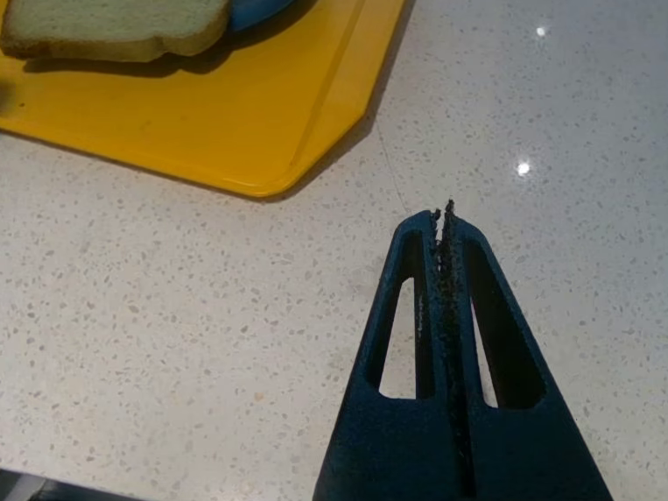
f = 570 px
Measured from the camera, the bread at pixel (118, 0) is 362 millimeters away.
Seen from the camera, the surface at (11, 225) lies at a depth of 333 millimeters.
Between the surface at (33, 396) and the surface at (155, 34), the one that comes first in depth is the surface at (33, 396).
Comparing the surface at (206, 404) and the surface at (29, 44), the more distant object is the surface at (29, 44).
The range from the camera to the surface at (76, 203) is 339 millimeters.
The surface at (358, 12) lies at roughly 398 millimeters from the camera.
